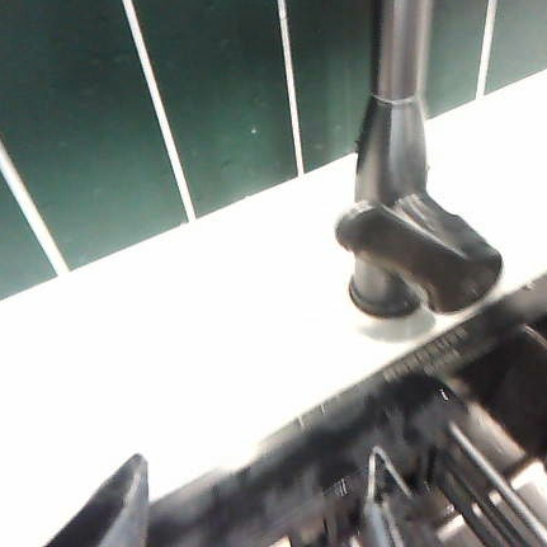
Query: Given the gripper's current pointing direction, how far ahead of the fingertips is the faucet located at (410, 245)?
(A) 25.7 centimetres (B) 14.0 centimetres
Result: B
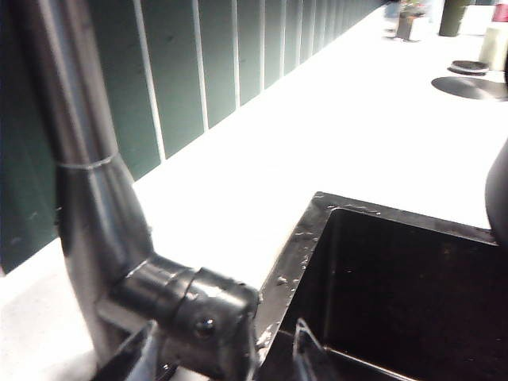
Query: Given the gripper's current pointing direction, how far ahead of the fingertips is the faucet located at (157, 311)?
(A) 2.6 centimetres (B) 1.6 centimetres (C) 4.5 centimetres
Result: C
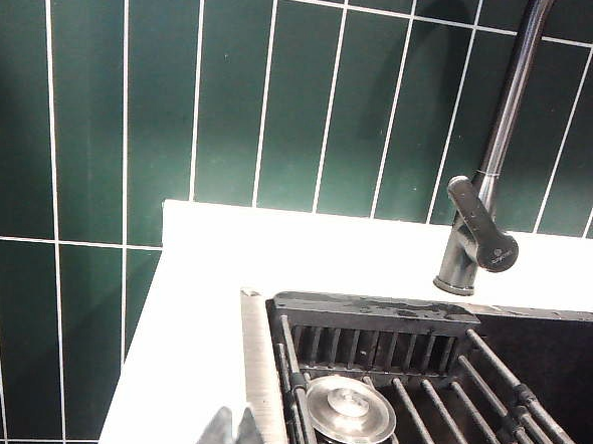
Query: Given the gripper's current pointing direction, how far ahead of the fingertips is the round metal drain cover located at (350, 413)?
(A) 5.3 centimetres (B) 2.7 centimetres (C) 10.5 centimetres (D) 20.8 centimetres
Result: D
